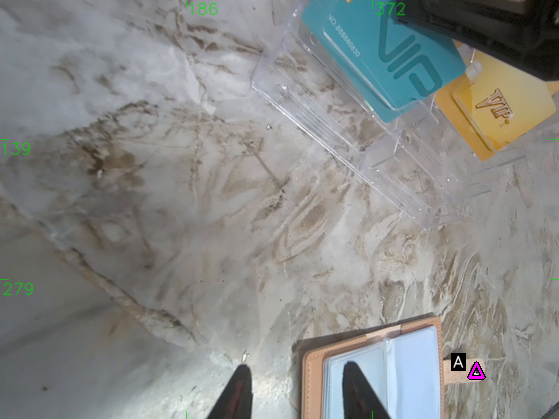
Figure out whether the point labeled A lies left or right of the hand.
I'd say right.
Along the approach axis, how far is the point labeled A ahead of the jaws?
Around 118 mm forward.
